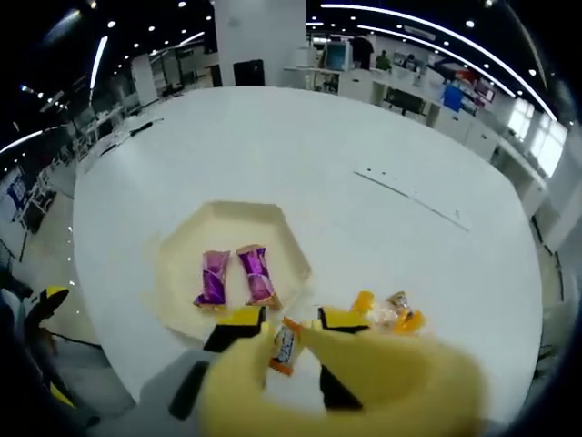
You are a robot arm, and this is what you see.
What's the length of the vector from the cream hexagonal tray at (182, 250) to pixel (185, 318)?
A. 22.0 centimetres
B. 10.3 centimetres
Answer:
B
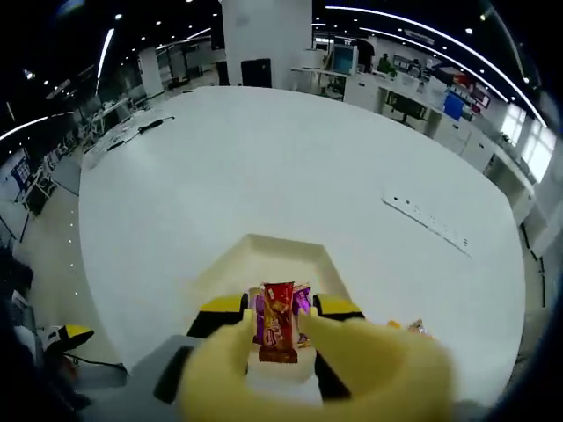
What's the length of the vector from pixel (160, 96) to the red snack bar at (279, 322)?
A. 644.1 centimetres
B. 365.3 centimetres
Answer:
A
